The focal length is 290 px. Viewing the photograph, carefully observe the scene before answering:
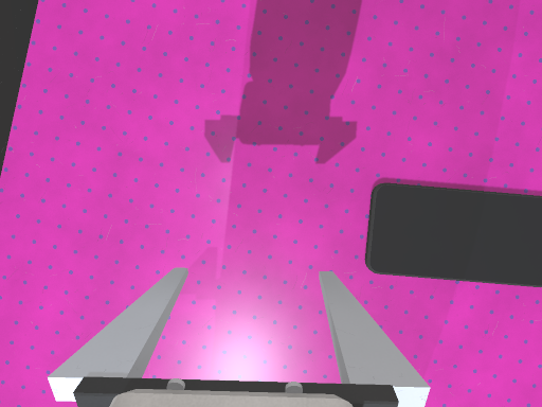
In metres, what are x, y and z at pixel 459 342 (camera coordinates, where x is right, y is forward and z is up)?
(0.167, 0.252, -0.123)

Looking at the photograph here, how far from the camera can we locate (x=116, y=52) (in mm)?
242

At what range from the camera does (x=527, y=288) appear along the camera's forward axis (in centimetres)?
25.1

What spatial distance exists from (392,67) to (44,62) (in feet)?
0.97

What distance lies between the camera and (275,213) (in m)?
0.25

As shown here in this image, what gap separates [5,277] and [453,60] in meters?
0.43

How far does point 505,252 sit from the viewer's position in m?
0.24

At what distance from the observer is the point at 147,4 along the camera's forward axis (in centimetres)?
24.0

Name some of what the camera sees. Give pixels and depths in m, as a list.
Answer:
- phone [455,234]: 0.241 m

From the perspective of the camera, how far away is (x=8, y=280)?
0.815 ft

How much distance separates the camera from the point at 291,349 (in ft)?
0.83

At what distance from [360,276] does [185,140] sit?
7.56 inches

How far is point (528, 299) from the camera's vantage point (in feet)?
0.82

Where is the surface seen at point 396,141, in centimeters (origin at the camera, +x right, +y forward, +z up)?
(10.8, 24.6, 5.3)

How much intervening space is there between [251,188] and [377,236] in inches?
4.51
